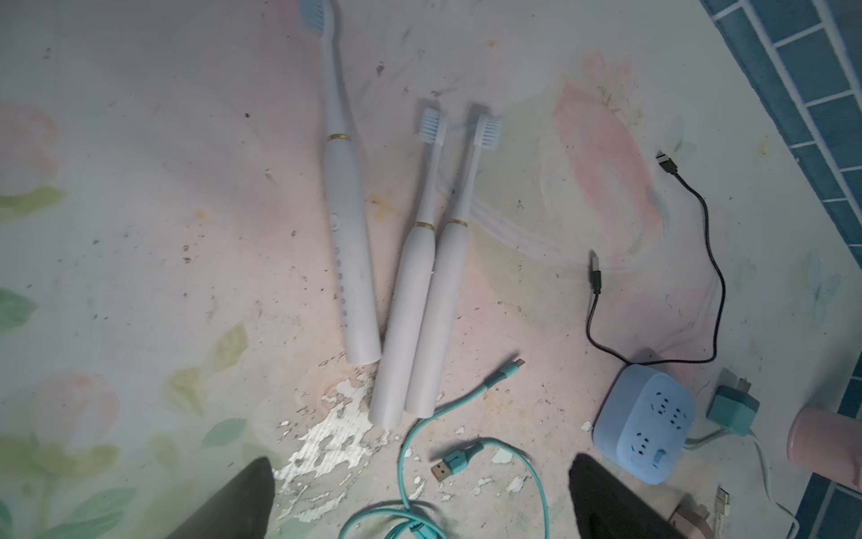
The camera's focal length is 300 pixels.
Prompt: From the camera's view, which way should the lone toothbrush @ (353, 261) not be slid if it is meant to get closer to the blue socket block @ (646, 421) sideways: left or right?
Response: left

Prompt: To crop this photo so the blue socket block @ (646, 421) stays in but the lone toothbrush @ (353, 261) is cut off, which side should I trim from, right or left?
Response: left

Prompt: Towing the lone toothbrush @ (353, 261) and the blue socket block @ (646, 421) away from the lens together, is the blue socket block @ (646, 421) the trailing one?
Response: no

